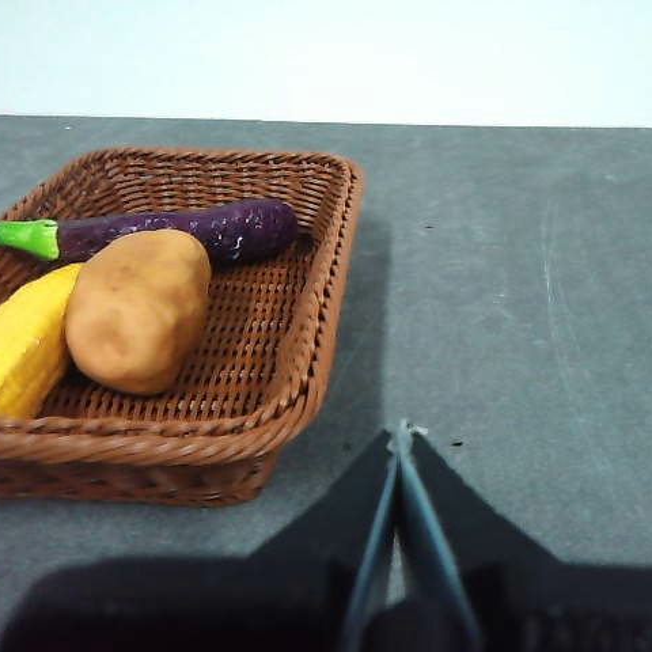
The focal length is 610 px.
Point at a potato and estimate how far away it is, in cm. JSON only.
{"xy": [137, 309], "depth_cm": 26.8}
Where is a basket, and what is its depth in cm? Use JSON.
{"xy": [203, 442], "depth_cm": 20.7}
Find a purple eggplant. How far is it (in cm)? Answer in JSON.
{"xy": [249, 230], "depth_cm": 37.5}
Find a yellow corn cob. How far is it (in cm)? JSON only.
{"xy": [12, 353], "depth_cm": 25.4}
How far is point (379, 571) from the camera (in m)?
0.096
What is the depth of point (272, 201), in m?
0.396
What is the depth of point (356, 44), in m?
0.668
